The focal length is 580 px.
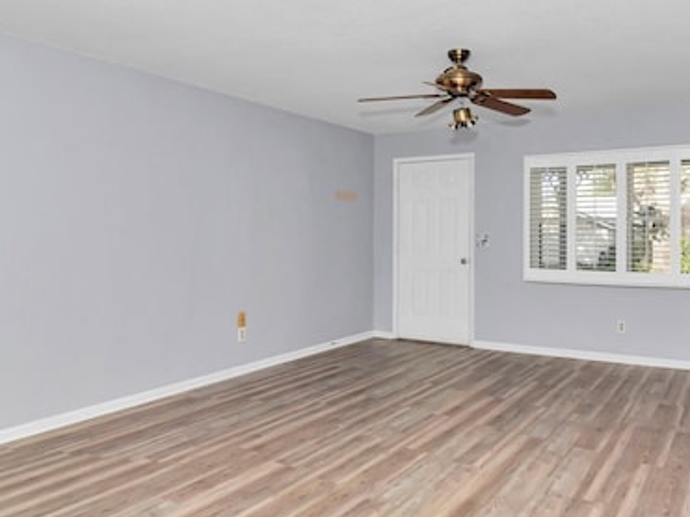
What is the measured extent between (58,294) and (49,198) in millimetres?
632

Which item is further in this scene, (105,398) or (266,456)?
(105,398)

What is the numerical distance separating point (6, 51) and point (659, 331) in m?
5.46

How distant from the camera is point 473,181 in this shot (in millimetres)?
6197

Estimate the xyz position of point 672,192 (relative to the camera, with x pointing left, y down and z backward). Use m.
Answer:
(-3.01, -0.60, -4.93)

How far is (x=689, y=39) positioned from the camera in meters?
3.26

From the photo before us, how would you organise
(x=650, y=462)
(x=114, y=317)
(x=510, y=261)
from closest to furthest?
(x=650, y=462) → (x=114, y=317) → (x=510, y=261)

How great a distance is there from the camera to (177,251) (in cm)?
485

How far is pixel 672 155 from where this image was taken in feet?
16.1

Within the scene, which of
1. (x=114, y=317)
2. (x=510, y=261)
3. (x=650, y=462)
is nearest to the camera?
(x=650, y=462)

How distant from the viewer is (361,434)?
3.74 meters

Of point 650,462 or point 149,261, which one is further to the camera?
point 149,261

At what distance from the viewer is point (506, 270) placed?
601 cm

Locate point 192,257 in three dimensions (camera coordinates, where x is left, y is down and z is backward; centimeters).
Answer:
(120, -2, -496)

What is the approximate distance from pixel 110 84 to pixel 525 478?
3.77 m

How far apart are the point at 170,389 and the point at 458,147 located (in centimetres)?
368

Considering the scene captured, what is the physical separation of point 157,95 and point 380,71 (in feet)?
5.70

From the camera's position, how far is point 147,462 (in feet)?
11.4

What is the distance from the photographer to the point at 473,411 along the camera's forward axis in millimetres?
4076

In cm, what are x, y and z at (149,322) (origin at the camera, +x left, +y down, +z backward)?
(143, 47, -468)

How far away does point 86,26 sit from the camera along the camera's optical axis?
3.59 meters

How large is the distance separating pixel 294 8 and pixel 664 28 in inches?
84.1

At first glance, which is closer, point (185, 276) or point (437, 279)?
point (185, 276)
